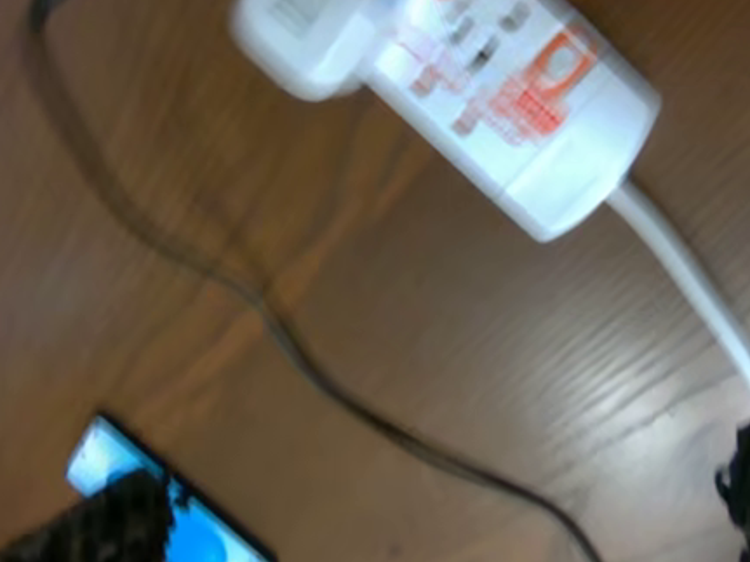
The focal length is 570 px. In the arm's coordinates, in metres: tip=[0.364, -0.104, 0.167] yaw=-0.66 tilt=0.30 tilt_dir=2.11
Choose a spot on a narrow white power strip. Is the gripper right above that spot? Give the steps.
Narrow white power strip: at (474, 49)
Spot straight below the gripper: (535, 246)
Error right in the image ~ -0.025 m
Error up in the image ~ 0.082 m
Image right, in the arm's axes = (cos(yaw), sin(yaw)) = (cos(-0.66), sin(-0.66)) = (0.790, -0.613)
Image up, in the arm's axes = (-sin(yaw), cos(yaw)) = (0.613, 0.790)
Move = error right * image right + error up * image up = -0.025 * (0.790, -0.613) + 0.082 * (0.613, 0.790) = (0.031, 0.080) m
Target = tip + move = (0.364, -0.104) + (0.031, 0.080) = (0.395, -0.024) m
Length of the move = sqrt(0.031**2 + 0.080**2) = 0.086 m
Lined up (within 0.02 m)? 0.086 >= 0.02, so no
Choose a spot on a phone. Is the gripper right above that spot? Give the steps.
Phone: at (223, 561)
Spot straight below the gripper: (535, 246)
Error right in the image ~ -0.196 m
Error up in the image ~ -0.238 m
Image right, in the arm's axes = (cos(yaw), sin(yaw)) = (cos(-0.66), sin(-0.66)) = (0.790, -0.613)
Image up, in the arm's axes = (-sin(yaw), cos(yaw)) = (0.613, 0.790)
Move = error right * image right + error up * image up = -0.196 * (0.790, -0.613) + (-0.238) * (0.613, 0.790) = (-0.301, -0.068) m
Target = tip + move = (0.364, -0.104) + (-0.301, -0.068) = (0.063, -0.172) m
Length of the move = sqrt((-0.301)**2 + (-0.068)**2) = 0.309 m
Lined up (within 0.02 m)? 0.309 >= 0.02, so no
